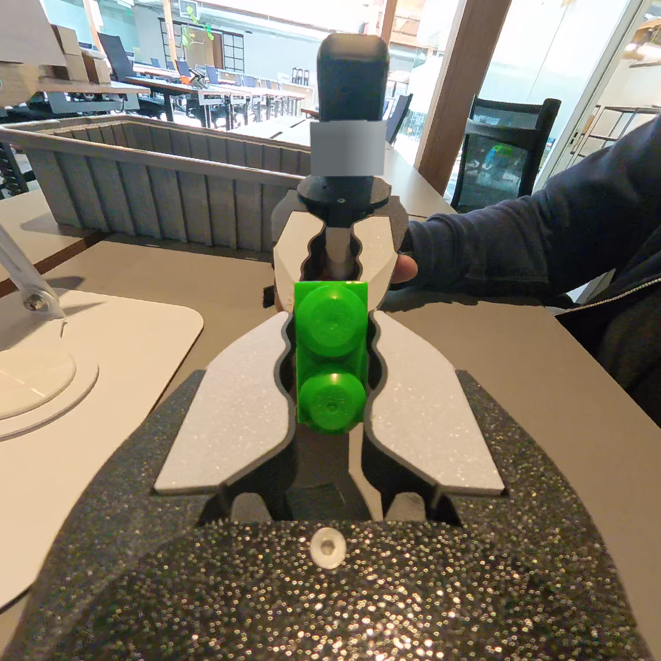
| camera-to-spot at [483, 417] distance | 0.076 m |
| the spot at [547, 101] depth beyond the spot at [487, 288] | 0.442 m |
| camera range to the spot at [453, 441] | 0.070 m |
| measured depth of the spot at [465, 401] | 0.081 m |
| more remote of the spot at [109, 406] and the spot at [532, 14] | the spot at [532, 14] |
